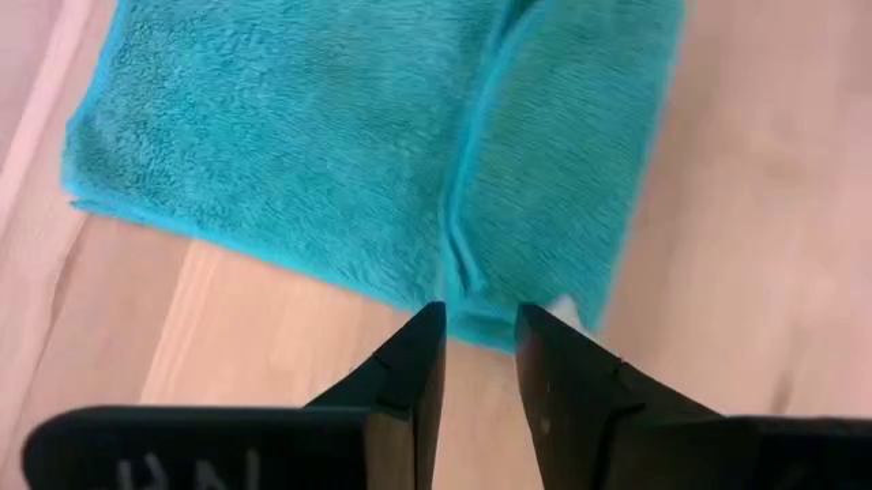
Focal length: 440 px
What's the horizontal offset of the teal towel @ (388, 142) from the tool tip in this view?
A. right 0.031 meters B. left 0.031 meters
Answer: B
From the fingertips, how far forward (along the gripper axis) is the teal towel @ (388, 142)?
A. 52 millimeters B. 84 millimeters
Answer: B
